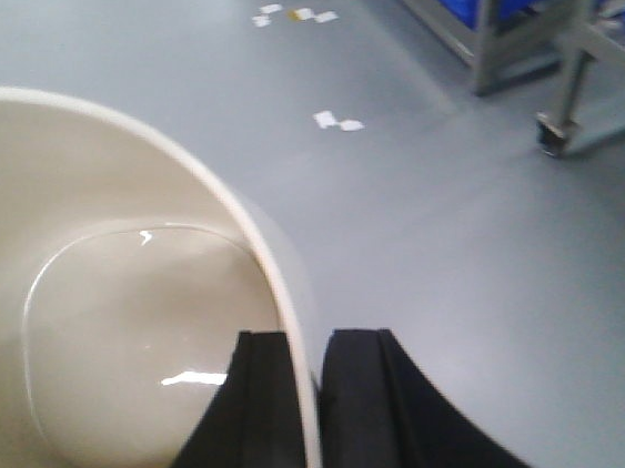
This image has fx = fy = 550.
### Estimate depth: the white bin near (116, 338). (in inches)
8.1

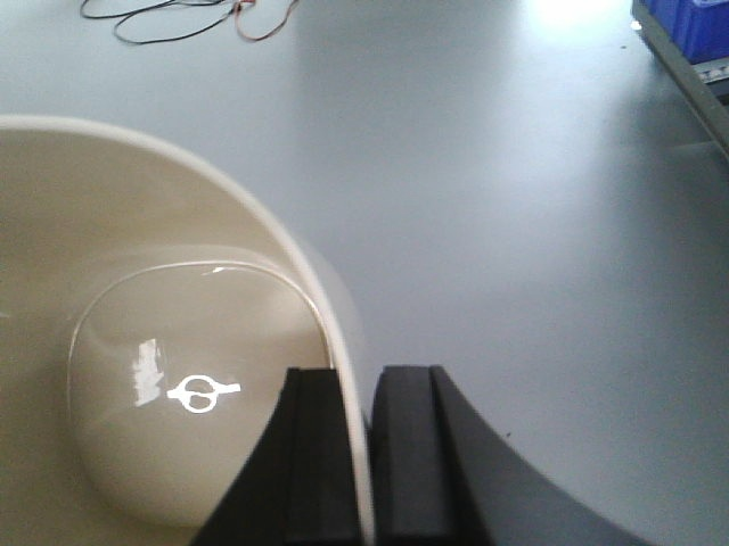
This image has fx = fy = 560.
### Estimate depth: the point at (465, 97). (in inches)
68.7

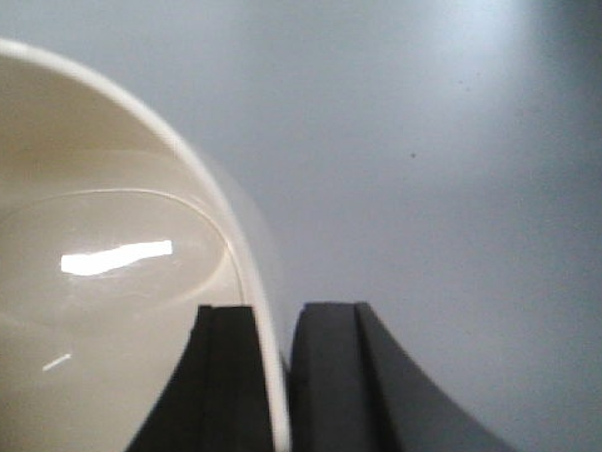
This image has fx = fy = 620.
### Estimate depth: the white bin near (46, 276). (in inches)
6.9

